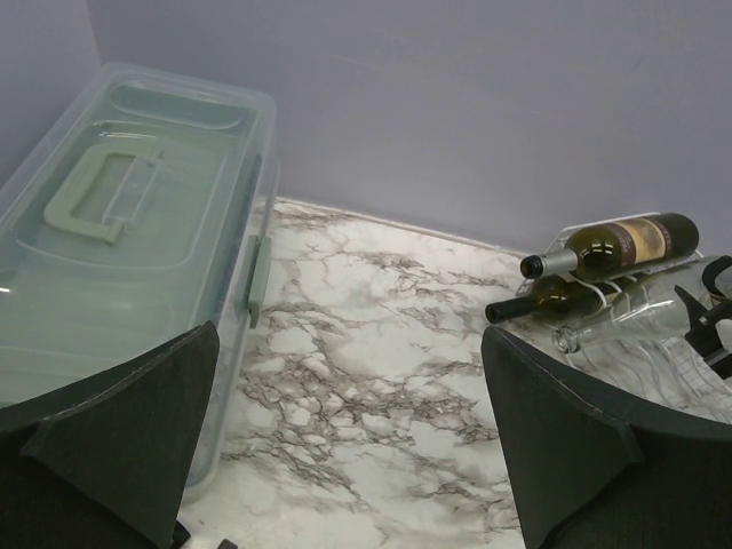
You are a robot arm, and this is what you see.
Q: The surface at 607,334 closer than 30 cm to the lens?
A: no
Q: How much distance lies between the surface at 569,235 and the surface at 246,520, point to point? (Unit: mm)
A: 518
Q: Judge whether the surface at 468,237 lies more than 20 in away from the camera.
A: yes
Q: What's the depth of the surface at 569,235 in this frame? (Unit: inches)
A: 23.8
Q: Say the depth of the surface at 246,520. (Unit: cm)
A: 43.3
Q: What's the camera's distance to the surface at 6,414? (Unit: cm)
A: 7.9
